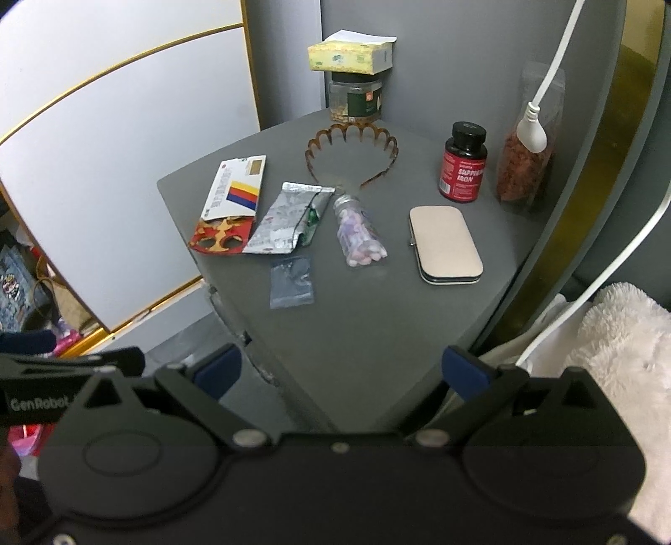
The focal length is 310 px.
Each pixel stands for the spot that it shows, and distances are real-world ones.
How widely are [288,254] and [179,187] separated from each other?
0.800 feet

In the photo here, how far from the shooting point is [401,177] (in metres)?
0.40

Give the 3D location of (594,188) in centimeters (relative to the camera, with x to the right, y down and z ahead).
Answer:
(18.9, -6.2, 16.8)

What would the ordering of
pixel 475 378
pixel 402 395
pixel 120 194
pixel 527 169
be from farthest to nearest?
pixel 120 194, pixel 527 169, pixel 402 395, pixel 475 378

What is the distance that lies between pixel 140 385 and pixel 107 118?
1.948 feet

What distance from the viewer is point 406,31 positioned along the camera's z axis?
408mm

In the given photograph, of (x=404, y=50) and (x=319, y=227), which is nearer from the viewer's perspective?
(x=319, y=227)

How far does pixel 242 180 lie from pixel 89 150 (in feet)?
1.19

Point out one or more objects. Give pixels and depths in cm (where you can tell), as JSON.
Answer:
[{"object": "brown toothed headband", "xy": [352, 153], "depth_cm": 44.7}, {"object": "white cable plug", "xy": [531, 134]}, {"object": "red iron bottle", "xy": [464, 164], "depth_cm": 32.0}, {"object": "jar", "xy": [357, 99], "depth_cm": 48.2}, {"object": "tissue box", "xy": [350, 55], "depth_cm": 41.0}]

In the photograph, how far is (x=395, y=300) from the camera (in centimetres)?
27.0

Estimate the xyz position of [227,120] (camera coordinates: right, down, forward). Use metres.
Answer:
(-0.248, -0.327, 0.580)

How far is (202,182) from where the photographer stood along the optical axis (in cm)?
41.4

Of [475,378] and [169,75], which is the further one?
[169,75]

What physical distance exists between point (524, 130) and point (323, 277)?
0.22 metres

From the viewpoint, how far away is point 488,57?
1.093ft

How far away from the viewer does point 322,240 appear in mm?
325

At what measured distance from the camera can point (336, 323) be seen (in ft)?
0.84

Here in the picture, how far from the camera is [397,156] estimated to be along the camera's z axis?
1.446 feet
